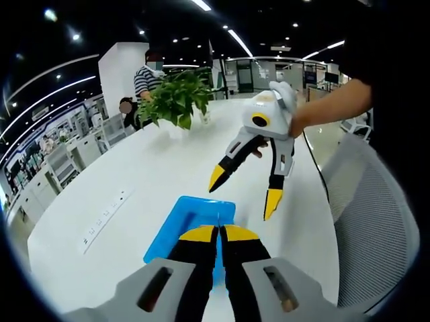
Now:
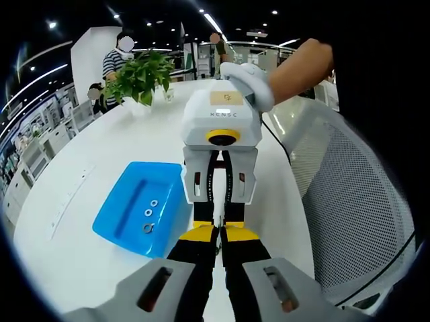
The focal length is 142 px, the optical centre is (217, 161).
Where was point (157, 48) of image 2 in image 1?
[184, 64]
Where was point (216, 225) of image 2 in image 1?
hidden
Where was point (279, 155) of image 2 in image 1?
[318, 188]
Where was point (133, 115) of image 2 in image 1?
[170, 137]
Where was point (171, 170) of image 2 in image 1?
[224, 207]
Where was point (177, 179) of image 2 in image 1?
[231, 217]
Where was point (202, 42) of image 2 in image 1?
[228, 58]
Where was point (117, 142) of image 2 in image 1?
[157, 166]
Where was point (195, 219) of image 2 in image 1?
hidden
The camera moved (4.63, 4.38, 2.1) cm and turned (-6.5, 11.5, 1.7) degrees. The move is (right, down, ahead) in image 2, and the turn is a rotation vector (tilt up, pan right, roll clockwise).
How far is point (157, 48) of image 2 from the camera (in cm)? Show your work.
In image 1: (184, 64)
Lens distortion: too large to triangulate
Depth by eye ≈ 372.4 cm
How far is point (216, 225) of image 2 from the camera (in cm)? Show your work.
In image 1: hidden, so can't triangulate
Depth by eye ≈ 21.3 cm
